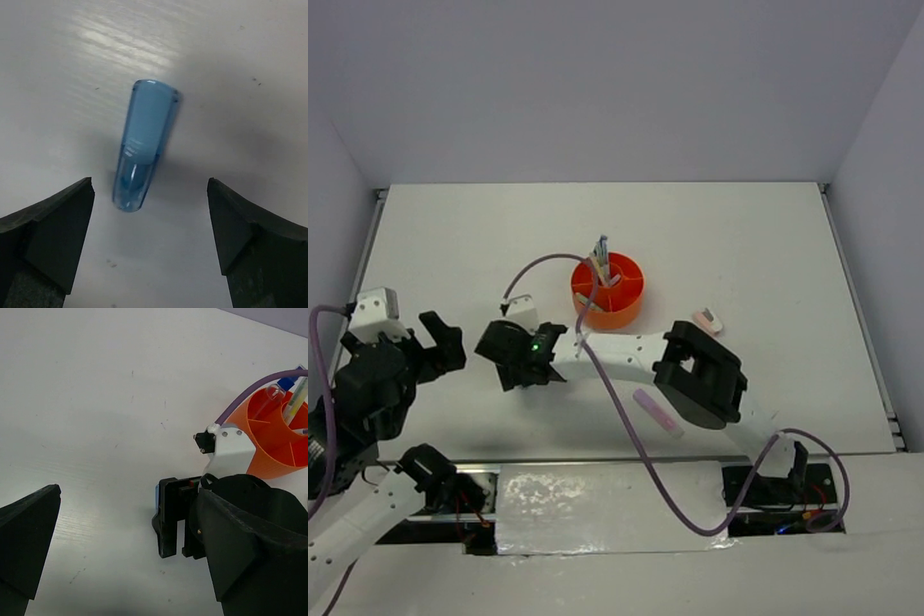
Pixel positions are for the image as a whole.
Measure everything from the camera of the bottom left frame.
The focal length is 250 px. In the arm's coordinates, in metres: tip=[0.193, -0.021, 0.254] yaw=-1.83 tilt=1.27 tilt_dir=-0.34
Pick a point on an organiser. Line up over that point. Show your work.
Organiser: at (278, 436)
Where the gripper would land: (92, 534)
Error right in the image: about 0.274 m
Error up in the image: about 0.148 m
Image right, in the arm's axes = (cos(yaw), sin(yaw)) = (cos(-1.83), sin(-1.83)) = (-0.256, -0.967)
Image up, in the arm's axes = (-sin(yaw), cos(yaw)) = (0.967, -0.256)
Move = error right * image right + error up * image up = 0.274 * (-0.256, -0.967) + 0.148 * (0.967, -0.256) = (0.073, -0.303) m
New position = tip + move = (0.193, -0.021) + (0.073, -0.303) = (0.266, -0.324) m
Length of the move = sqrt(0.073^2 + (-0.303)^2) = 0.312 m
Lined up already (within 0.02 m)? 0.312 >= 0.02, so no
